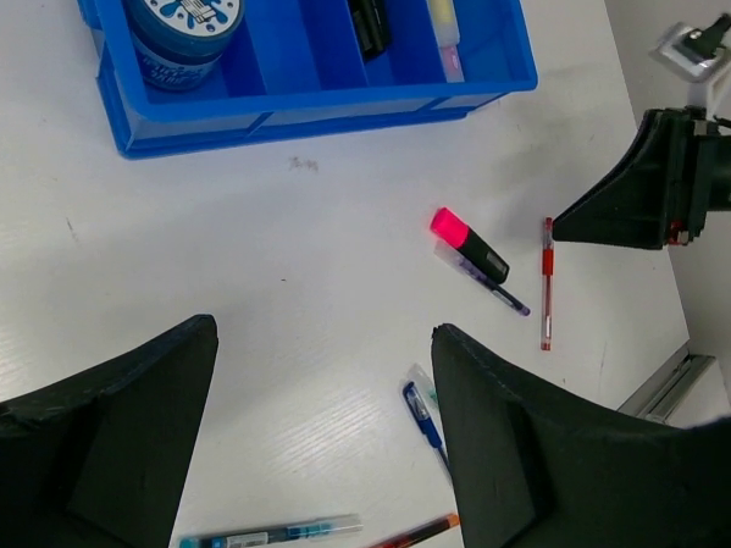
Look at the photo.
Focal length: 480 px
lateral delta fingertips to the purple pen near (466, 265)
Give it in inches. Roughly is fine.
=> 5 inches to the right
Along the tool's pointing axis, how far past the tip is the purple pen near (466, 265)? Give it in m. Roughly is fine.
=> around 0.23 metres
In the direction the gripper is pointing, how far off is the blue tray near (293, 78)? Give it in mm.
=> around 280 millimetres
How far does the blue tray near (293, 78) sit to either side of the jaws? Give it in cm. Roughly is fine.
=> 3 centimetres to the left
